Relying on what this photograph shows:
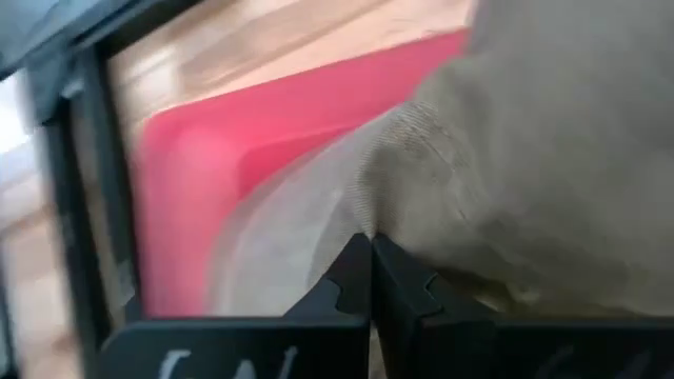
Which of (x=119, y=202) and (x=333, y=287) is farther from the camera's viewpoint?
(x=119, y=202)

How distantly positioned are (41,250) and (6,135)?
0.12 metres

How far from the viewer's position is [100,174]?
0.26 metres

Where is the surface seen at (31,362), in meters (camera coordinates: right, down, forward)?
(-0.278, 0.153, 0.305)

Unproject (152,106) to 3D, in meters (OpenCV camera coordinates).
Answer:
(-0.145, -0.067, 0.262)

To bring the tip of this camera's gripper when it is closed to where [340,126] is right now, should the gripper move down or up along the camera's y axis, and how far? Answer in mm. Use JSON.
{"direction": "up", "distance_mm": 59}

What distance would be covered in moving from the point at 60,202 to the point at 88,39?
0.435 feet

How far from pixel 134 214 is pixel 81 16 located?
166mm

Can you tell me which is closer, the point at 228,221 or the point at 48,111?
the point at 228,221

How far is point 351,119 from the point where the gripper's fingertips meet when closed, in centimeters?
11.4

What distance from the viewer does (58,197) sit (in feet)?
0.91

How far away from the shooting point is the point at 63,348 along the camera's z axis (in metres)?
0.29

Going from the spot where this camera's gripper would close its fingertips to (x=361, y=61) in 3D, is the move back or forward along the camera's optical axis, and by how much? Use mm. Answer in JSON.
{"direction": "forward", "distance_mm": 85}

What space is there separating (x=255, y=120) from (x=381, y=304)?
171mm

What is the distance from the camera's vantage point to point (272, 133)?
0.728 ft

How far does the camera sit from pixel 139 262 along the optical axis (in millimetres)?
250

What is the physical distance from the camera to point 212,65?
242 mm

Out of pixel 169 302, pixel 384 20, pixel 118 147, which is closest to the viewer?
pixel 384 20

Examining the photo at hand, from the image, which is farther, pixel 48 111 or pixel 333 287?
pixel 48 111

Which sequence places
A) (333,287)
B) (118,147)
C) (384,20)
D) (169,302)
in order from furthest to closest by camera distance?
(118,147)
(169,302)
(384,20)
(333,287)

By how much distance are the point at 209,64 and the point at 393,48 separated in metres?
0.14

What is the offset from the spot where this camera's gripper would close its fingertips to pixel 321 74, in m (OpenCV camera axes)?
(-0.021, -0.090, 0.095)

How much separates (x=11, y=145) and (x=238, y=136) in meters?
0.26

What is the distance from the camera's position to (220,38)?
240mm

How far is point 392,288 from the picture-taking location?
0.07 meters

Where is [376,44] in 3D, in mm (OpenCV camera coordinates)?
(22, -87, 200)

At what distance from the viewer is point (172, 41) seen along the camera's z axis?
256 millimetres
